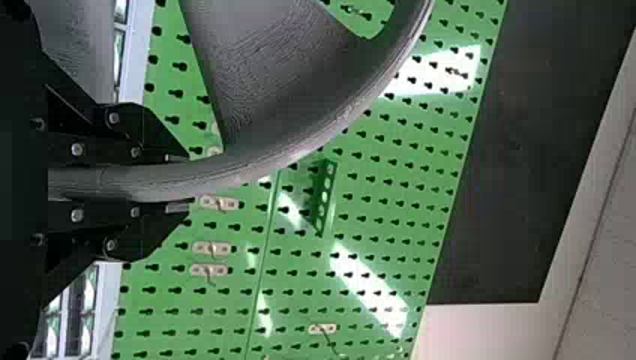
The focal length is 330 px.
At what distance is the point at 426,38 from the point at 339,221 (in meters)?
0.480

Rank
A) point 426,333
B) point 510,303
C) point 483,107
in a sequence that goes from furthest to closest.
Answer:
point 510,303 → point 426,333 → point 483,107

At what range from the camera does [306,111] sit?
0.140 metres

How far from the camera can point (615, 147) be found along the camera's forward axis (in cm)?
123.4

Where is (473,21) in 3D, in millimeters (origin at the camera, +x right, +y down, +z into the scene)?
(379, -399, 793)

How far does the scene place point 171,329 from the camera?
2.275 ft

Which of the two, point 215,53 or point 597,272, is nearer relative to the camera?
point 215,53

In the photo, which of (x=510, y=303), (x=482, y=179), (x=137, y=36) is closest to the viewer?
(x=137, y=36)

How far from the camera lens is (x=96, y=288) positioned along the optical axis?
0.483 metres

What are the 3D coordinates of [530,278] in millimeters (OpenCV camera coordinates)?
(781, 353, 1189)

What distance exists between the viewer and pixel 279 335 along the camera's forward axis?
2.571 ft

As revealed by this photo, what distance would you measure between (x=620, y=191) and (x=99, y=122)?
1.682 m

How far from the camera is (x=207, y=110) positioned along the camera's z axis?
62.8 centimetres

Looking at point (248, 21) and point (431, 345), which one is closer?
point (248, 21)

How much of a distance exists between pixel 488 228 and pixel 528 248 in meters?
0.229

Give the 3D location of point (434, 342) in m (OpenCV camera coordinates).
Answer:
(0.395, 0.550, 1.107)

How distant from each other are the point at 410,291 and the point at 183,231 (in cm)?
61.7

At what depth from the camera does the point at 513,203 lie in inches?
42.17

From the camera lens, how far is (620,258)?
121.6 centimetres

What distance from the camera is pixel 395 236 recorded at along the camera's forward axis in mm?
843

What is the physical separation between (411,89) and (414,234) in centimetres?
37.5

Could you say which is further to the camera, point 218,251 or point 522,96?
point 522,96

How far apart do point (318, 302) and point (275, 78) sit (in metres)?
0.744
